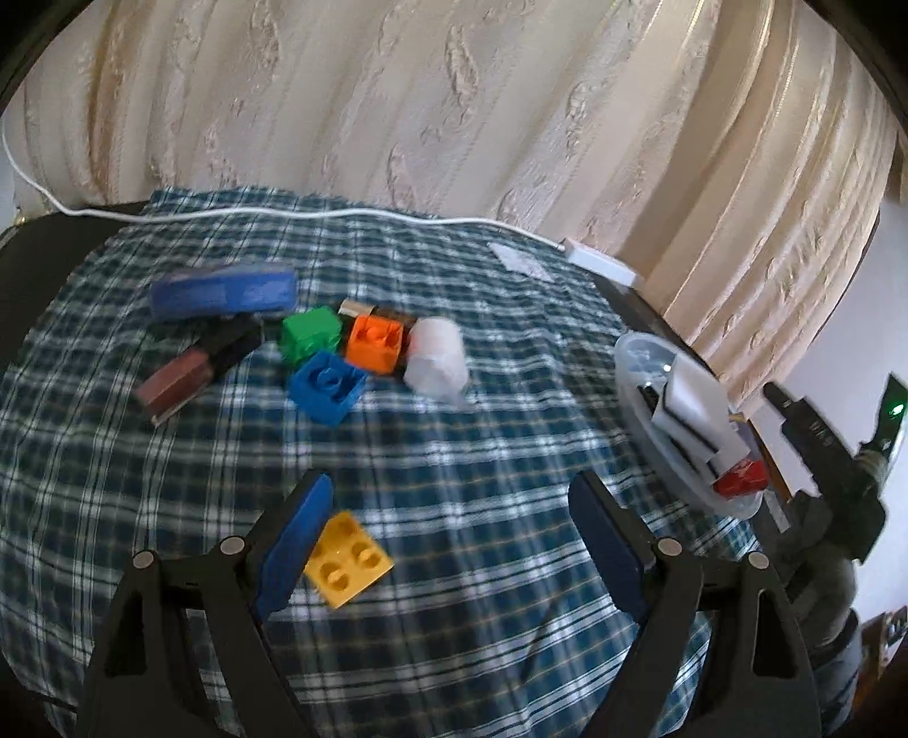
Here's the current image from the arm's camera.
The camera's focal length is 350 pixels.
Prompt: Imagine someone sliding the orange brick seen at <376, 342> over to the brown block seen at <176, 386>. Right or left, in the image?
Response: left

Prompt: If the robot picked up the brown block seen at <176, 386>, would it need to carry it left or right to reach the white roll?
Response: right

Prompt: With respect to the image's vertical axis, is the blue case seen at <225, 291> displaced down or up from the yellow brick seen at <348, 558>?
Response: up

